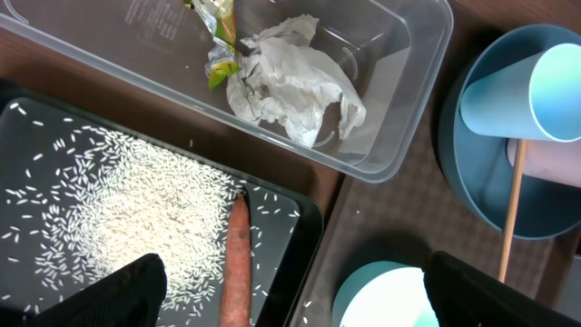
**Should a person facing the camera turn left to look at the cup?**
Yes

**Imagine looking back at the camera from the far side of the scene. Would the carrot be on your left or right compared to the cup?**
Right

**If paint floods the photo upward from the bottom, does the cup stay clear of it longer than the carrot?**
Yes

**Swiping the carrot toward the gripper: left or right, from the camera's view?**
Right

